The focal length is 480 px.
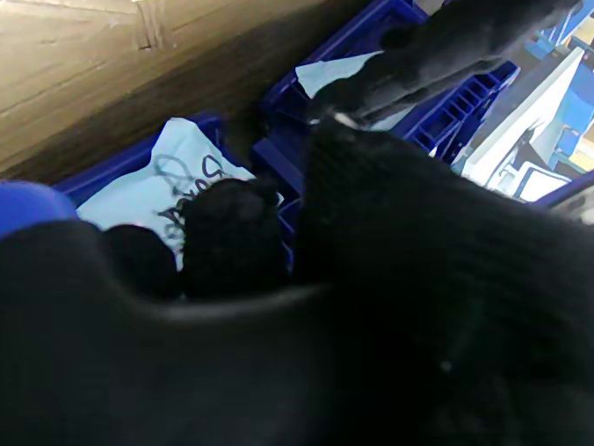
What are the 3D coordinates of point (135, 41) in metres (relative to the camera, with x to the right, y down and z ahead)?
(-0.090, -0.101, 0.270)

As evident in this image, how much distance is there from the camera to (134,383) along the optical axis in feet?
0.213

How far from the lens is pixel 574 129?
0.885 metres

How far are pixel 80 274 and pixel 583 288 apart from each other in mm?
74

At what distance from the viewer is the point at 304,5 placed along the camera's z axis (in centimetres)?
36.6

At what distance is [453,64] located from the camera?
0.644 ft

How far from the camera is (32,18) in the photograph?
0.217 metres

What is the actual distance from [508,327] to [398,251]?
2.1 cm

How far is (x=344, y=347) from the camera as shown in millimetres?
73

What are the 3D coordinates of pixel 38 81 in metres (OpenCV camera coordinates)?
(-0.130, -0.071, 0.244)

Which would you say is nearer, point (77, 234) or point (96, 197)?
point (77, 234)

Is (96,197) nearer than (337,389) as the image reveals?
No

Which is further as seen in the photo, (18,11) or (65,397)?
(18,11)

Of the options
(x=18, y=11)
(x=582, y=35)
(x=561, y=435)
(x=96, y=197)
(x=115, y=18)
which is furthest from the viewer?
(x=582, y=35)

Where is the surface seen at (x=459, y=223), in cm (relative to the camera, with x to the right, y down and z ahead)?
(2.6, 0.0, 7.6)

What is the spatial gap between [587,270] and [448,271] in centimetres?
2.0

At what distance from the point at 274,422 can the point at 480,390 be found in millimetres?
29

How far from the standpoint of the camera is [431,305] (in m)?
0.074

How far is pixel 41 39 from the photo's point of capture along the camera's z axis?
22.8cm

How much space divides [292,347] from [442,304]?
0.078 feet

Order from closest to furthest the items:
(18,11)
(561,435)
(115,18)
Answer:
(561,435)
(18,11)
(115,18)

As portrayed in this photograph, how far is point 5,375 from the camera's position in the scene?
0.209 feet

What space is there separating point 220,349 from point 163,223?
257 mm
